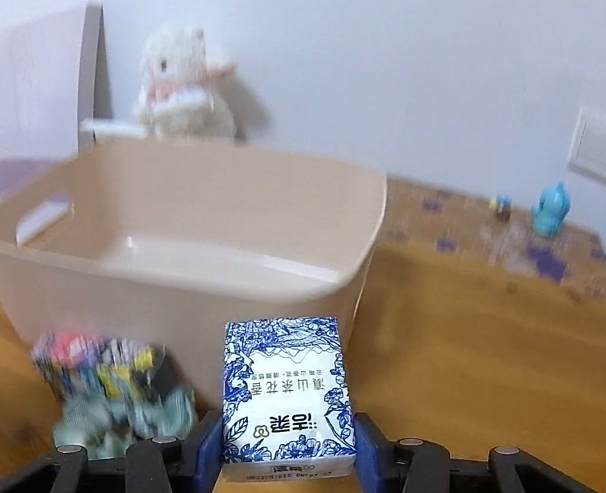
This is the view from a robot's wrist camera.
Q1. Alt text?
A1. A gripper holds a blue-and-white pack in front of a beige plastic bin on a wooden table.

Q2. How far is the basket seen at (x=188, y=287) from where the picture was taken? Answer in millimeters.
A2. 206

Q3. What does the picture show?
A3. A robot gripper is at a blue-and-white floral pack on a wooden table, with a beige bin, a colourful pack, a white plush toy and a small blue figurine around it.

Q4. I want to know how far the spot at (x=180, y=219) is from the camera. Answer in millimeters.
A4. 435

Q5. Straight-line distance, the small blue figurine seen at (x=548, y=209) to the blue-and-white tissue pack seen at (x=287, y=392)? Answer in millimeters.
A5. 525

Q6. Say the depth of the small blue figurine seen at (x=548, y=209). Answer in millimeters.
A6. 524

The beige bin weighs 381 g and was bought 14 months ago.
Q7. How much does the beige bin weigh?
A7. The beige bin weighs 381 g.

